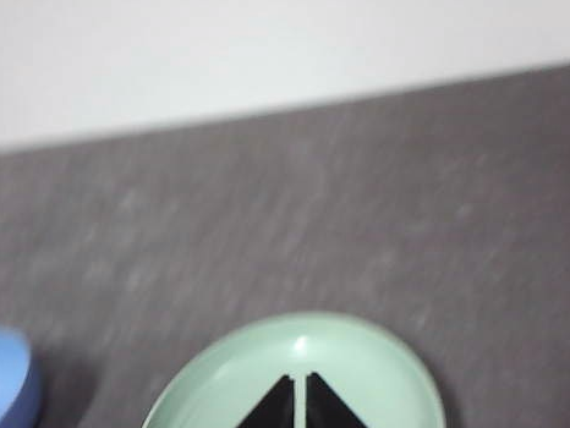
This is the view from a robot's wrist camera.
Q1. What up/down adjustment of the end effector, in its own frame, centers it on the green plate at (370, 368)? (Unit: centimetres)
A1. down 14.0 centimetres

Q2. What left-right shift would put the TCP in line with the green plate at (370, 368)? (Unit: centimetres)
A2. right 5.1 centimetres

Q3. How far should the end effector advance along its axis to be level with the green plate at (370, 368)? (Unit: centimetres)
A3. approx. 22.9 centimetres

